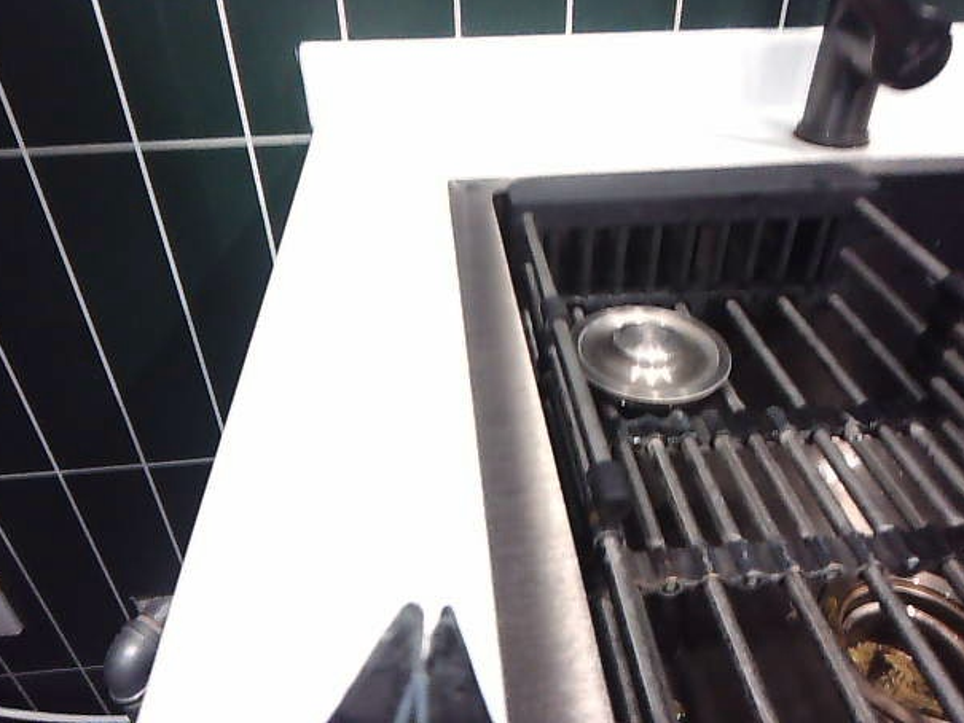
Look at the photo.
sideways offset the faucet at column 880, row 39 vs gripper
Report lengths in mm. 209 mm to the right, roughly.
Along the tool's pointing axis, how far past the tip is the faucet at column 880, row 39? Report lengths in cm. I'd say 35.6 cm.
